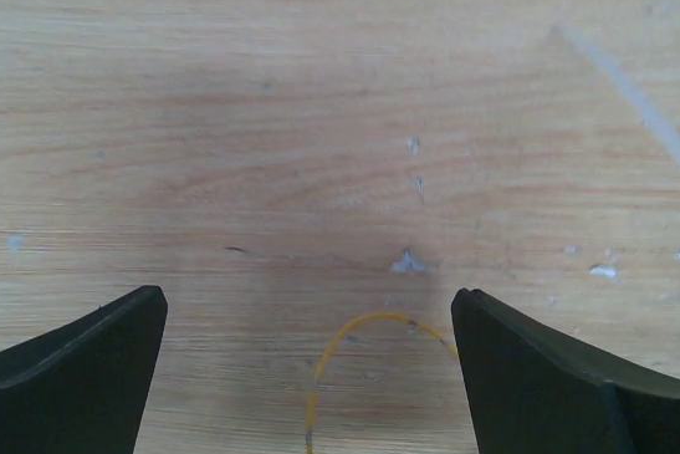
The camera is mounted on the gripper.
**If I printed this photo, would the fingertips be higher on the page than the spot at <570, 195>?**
No.

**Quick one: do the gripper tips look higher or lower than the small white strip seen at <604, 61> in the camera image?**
In the camera image, the gripper tips appear lower than the small white strip seen at <604, 61>.

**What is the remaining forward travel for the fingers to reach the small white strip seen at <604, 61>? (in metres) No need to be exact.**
Roughly 0.08 m.

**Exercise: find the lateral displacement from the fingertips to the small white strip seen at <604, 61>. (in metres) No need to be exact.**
Estimate: 0.12 m right.

